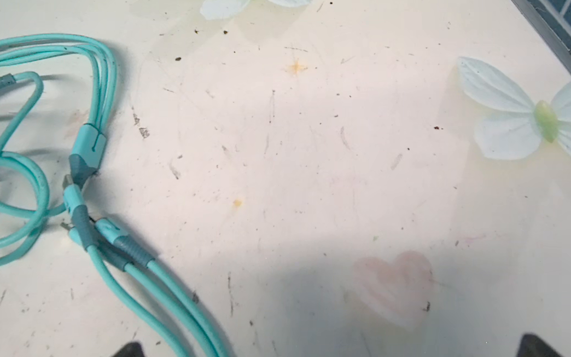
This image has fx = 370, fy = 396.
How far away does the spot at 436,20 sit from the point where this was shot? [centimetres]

26.4 cm.

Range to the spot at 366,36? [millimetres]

259 mm.

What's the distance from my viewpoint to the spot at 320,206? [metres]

0.190 m.

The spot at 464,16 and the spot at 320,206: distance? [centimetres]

19.3 cm.

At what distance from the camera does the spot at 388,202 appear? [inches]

7.4 in.

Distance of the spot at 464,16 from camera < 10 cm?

Nope.

